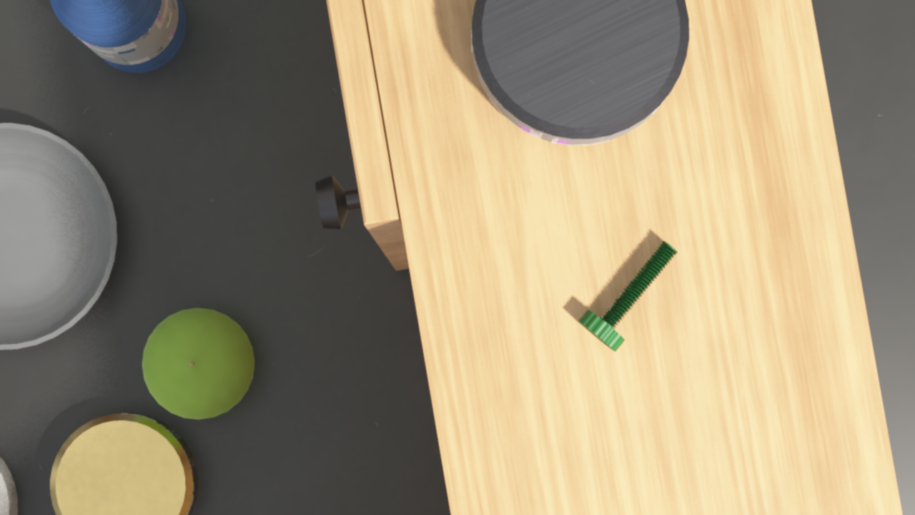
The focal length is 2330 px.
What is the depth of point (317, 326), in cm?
141.6
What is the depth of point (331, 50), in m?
1.424
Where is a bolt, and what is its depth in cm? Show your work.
Location: (627, 299)
Edges: (596, 337), (671, 245)
Apparent size = √((671 - 596)² + (337 - 245)²) = 119 px
Actual size ≈ 4.8 cm
Distance from the camera = focal length × actual size / apparent size = 2330 × 4.8 / 119 = 94.0 cm
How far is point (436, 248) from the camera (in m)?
0.934
